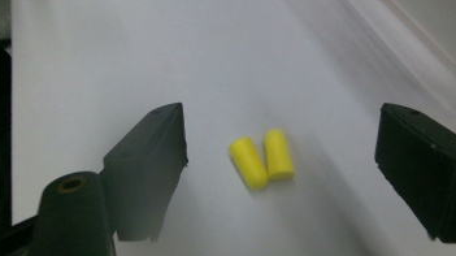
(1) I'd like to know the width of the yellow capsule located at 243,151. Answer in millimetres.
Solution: 12
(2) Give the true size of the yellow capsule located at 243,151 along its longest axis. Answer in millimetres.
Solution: 26
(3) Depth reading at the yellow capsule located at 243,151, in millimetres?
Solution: 140
